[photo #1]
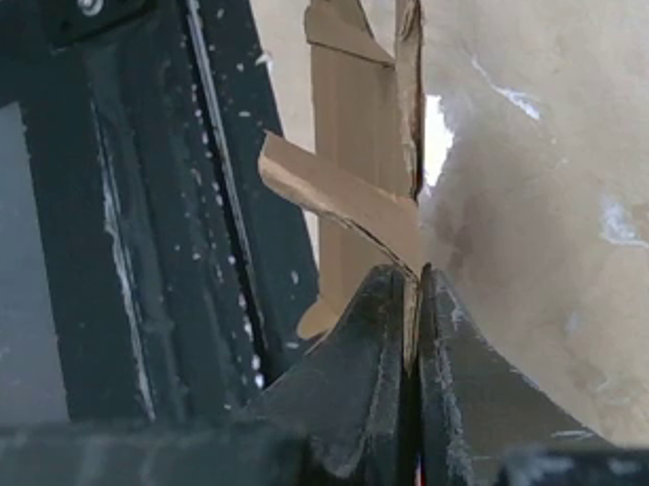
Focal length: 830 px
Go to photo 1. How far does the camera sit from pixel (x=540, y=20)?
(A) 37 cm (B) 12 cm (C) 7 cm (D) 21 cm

(A) 37 cm

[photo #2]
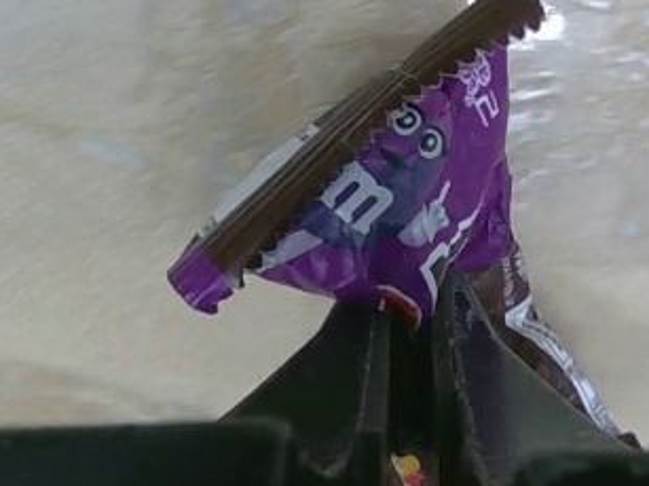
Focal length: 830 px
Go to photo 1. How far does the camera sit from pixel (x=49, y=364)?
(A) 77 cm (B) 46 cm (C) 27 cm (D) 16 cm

(B) 46 cm

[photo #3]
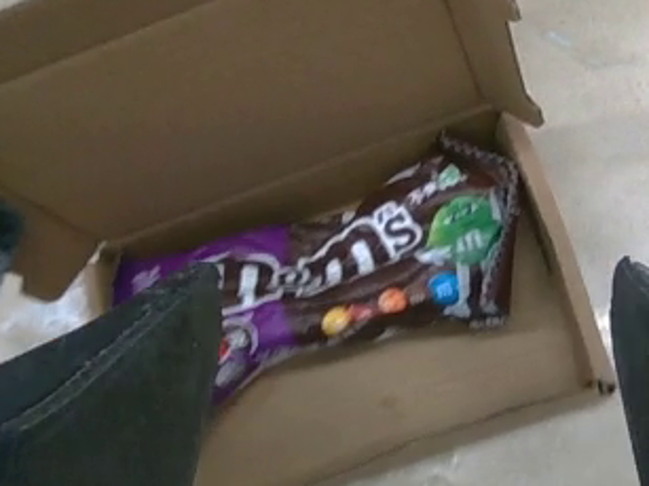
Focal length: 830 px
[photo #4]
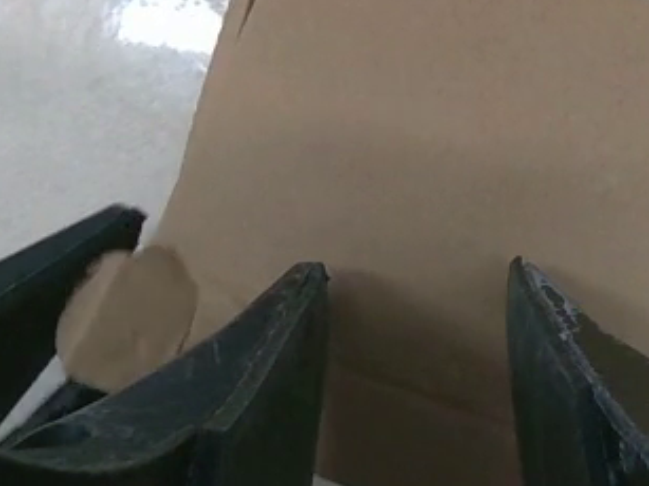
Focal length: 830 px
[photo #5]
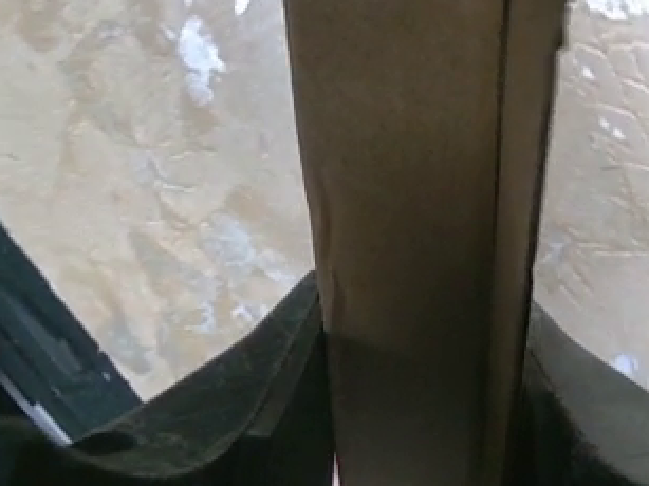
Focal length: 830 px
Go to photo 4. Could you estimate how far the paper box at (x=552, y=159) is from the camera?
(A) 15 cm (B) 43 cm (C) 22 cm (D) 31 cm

(A) 15 cm

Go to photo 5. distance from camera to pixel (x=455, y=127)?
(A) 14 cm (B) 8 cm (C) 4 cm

(B) 8 cm

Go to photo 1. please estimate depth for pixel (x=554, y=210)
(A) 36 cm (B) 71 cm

(A) 36 cm

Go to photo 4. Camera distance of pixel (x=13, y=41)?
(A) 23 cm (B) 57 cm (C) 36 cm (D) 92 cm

(A) 23 cm

